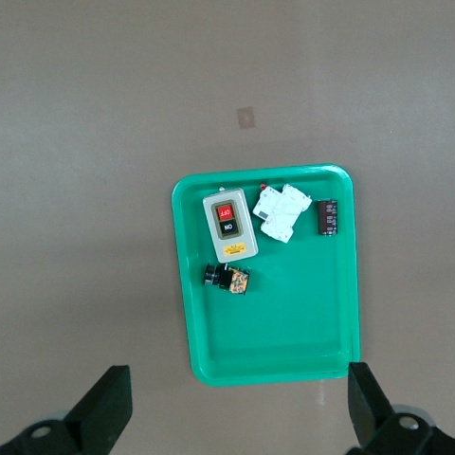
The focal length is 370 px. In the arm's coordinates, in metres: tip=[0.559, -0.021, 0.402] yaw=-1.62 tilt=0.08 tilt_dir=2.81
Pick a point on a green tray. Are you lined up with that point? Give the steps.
Green tray: pixel (292, 329)
Going straight down, the gripper lands at: (263, 231)
Gap right in the picture ~ 0.042 m
Gap up in the picture ~ -0.165 m
Picture right, in the arm's axes = (cos(yaw), sin(yaw)) = (cos(-1.62), sin(-1.62)) = (-0.049, -0.999)
Picture up, in the arm's axes = (-sin(yaw), cos(yaw)) = (0.999, -0.049)
Move = gap right * picture right + gap up * picture up = 0.042 * (-0.049, -0.999) + (-0.165) * (0.999, -0.049) = (-0.167, -0.034) m
Target = tip + move = (0.559, -0.021) + (-0.167, -0.034) = (0.392, -0.055) m
Distance to move = sqrt((-0.167)**2 + (-0.034)**2) = 0.170 m
Lined up (within 0.02 m)? 0.170 >= 0.02, so no
